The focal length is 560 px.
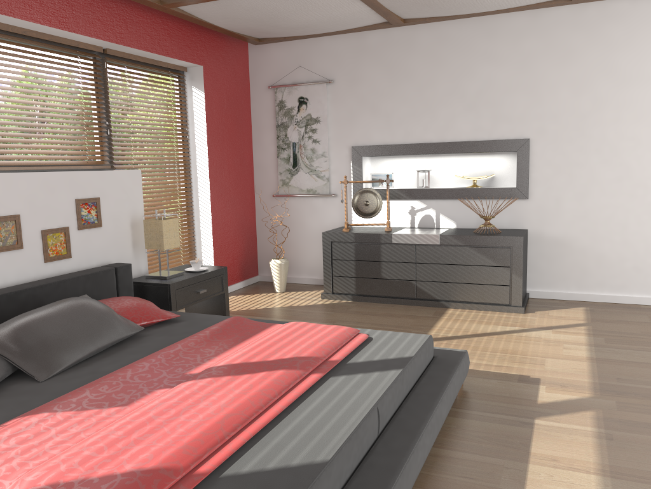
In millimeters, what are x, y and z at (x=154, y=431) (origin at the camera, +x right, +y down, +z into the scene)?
(-549, 597, 1805)

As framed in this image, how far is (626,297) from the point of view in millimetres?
4616

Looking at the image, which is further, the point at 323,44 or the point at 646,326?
the point at 323,44

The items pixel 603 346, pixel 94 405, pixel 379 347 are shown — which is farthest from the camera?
pixel 603 346

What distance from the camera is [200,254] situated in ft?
17.4

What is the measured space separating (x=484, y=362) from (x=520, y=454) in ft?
3.58

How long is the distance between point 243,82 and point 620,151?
11.4 feet

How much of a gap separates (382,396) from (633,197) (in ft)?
11.1

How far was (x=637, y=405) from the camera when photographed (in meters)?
2.72

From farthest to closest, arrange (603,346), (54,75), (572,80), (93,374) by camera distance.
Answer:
(572,80) → (54,75) → (603,346) → (93,374)

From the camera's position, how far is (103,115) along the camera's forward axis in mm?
4196

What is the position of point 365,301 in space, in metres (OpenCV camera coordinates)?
(0.35, 0.50, 4.93)

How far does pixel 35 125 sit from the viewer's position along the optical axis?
3666 millimetres

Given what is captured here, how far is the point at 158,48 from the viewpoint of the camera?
447cm

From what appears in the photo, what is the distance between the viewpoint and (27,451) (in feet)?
5.71

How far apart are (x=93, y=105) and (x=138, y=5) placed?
0.85 meters

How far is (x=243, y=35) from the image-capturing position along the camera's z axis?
506cm

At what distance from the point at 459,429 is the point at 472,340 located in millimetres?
1320

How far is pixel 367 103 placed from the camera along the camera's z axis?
17.3 feet

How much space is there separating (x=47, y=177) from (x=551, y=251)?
3.91 metres

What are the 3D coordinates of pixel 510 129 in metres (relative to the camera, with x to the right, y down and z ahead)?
(1.58, -0.98, 4.81)

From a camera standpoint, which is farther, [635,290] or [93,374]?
[635,290]

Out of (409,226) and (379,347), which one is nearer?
(379,347)
